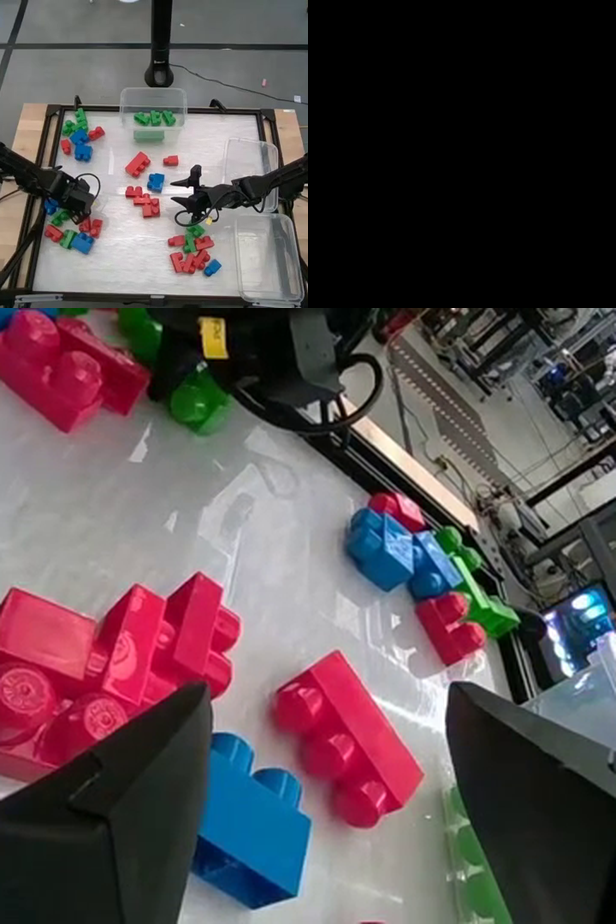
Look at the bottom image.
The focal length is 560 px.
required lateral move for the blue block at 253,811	Left
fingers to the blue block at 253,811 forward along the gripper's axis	10.4 cm
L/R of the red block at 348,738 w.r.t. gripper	Right
